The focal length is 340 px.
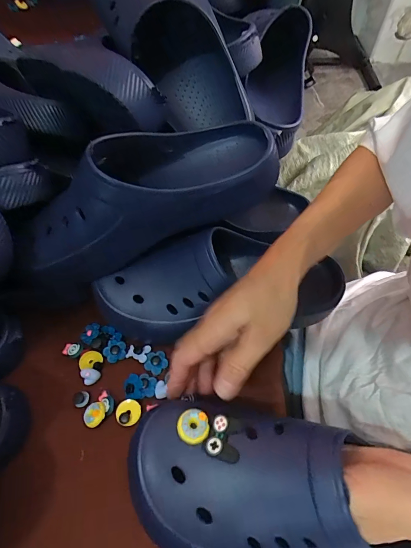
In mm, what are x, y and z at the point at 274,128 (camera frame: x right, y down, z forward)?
(88, -186, 434)

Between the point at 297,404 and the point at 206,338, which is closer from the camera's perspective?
the point at 206,338

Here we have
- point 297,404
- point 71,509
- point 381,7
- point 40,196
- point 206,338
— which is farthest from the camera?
point 381,7

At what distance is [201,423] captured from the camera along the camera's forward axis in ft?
0.832

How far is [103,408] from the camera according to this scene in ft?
1.097

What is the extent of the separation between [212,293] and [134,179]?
0.490 feet

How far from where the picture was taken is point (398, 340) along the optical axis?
1.182ft

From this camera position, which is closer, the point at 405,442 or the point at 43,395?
the point at 405,442

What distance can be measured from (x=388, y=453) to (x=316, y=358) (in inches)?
6.87

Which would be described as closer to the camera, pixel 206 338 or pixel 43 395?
pixel 206 338

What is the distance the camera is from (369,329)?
0.404m

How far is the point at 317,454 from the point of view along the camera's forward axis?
9.40 inches

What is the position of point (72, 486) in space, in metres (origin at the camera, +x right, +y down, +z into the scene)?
(-0.124, 0.198, 0.316)

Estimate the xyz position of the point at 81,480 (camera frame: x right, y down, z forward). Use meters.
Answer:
(-0.116, 0.193, 0.318)

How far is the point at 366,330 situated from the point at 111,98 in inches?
14.87

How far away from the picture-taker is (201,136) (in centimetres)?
35.1

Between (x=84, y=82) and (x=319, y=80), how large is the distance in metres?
1.773

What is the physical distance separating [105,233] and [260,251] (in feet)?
0.574

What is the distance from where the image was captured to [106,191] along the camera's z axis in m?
0.286

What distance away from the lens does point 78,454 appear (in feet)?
1.075

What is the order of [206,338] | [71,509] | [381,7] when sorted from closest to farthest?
1. [206,338]
2. [71,509]
3. [381,7]

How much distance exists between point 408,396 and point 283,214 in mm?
239

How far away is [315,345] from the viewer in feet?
1.414
